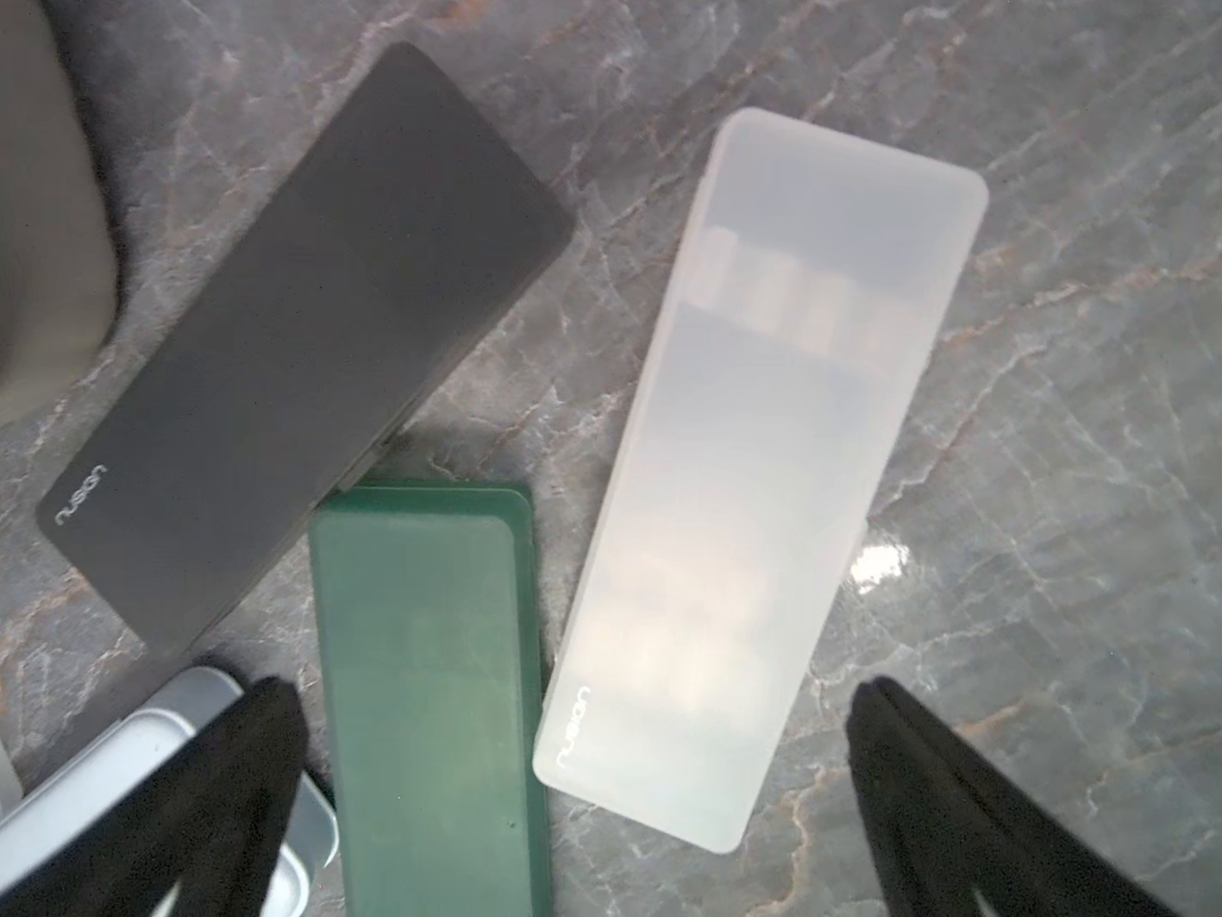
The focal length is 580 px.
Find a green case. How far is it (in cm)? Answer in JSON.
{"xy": [423, 552], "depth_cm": 17.9}
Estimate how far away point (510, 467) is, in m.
0.200
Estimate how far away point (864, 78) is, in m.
0.166
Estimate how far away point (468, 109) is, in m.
0.159
